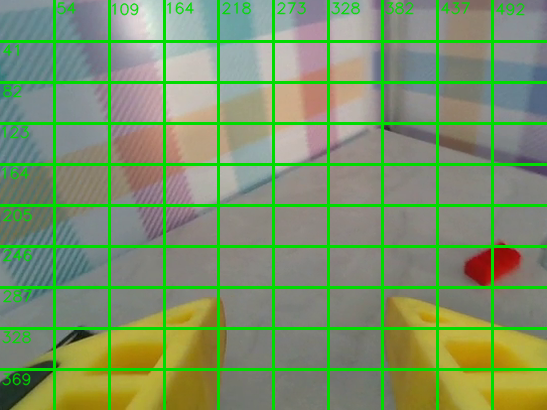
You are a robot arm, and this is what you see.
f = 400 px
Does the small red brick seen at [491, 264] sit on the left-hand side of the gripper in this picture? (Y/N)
N

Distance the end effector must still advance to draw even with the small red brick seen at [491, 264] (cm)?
30.2 centimetres from the fingertips.

